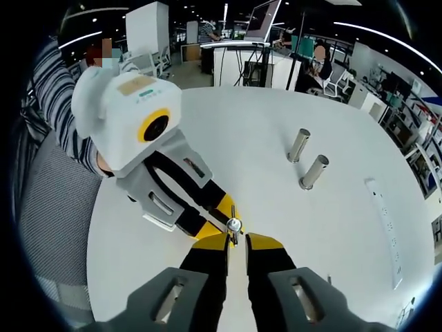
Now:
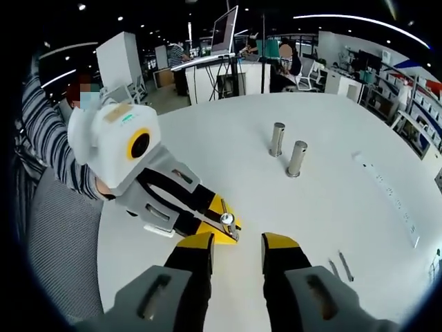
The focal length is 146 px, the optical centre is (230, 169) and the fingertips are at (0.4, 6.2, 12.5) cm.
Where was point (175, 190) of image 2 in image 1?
[183, 181]
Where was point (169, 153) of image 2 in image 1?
[185, 140]
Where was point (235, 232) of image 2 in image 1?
[237, 236]
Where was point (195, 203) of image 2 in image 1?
[202, 199]
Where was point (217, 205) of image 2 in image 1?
[226, 207]
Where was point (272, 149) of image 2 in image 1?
[290, 153]
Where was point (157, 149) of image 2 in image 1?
[172, 133]
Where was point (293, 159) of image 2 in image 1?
[310, 171]
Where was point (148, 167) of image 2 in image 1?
[158, 150]
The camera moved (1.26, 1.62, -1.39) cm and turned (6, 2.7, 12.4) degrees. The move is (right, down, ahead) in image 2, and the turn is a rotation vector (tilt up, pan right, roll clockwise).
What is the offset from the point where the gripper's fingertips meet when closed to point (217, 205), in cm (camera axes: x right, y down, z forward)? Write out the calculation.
Match in image 1: (226, 207)
Lens distortion: small
Corrected for the turn = (226, 207) rotated by (-6, -2.7, -12.4) degrees = (229, 225)
Parallax in y = 225 − 205 = 20 px
Pixels from centre = 225 − 169 = 56 px
Depth = (focal length × move down − pixels from centre × move ahead) / parallax = (146 × 1.62 − 56 × (-1.39)) / 20 = (236.52 − (-77.84)) / 20 = 314.36 / 20 = 15.7 cm
Right of the camera = (x − centre x) × depth / focal length = (217 − 230) × 15.7 / 146 = -1.4 cm
Down from the camera = (y − centre y) × depth / focal length = (205 − 169) × 15.7 / 146 = 3.9 cm
From the fingertips = (right, down, depth) − fingertips = (-1.4, 3.9, 15.7) − (0.4, 6.2, 12.5) = (-1.8, -2.3, 3.2) cm
Between the fingers? no
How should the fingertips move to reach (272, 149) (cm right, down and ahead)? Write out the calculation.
Match in image 1: (290, 153)
Lens distortion: small
Corrected for the turn = (290, 153) rotated by (-6, -2.7, -12.4) degrees = (279, 157)
Parallax in y = 157 − 149 = 8 px, too small to triangulate
Depth by eye ≈ 26.8 cm
Right of the camera ≈ 8.0 cm
Down from the camera ≈ -3.9 cm
From the fingertips = (right, down, depth) − fingertips = (8.0, -3.9, 26.8) − (0.4, 6.2, 12.5) = (7.6, -10.1, 14.3) cm
Between the fingers? no
